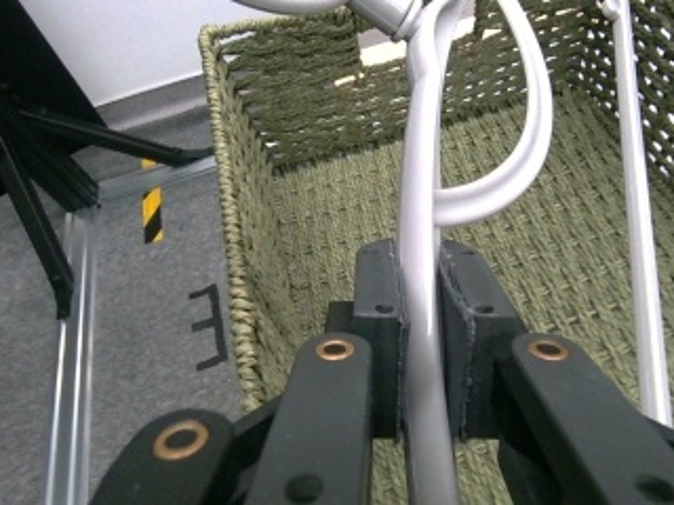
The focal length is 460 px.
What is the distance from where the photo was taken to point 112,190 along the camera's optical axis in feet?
4.185

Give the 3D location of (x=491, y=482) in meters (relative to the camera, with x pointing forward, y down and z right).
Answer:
(0.215, 0.112, 0.075)

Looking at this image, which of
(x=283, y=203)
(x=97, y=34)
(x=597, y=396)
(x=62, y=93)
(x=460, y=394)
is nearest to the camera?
(x=597, y=396)

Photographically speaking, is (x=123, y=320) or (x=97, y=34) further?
(x=97, y=34)

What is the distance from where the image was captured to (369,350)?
2.81 inches

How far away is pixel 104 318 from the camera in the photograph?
1.056m

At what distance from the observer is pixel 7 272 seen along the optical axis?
1182 mm

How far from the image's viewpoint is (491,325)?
7.5 centimetres

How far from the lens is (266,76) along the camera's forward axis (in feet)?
0.971

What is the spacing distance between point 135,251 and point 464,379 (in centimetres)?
118.1

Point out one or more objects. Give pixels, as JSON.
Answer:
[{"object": "grey hanger bar", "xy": [422, 158]}]

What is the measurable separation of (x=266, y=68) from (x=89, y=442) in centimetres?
88.9

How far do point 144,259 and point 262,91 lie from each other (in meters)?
0.928

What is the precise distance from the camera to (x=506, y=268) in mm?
275

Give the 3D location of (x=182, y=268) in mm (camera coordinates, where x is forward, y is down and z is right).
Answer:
(1091, 37, -357)

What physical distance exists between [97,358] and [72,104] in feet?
1.979

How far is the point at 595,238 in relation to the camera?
273 mm
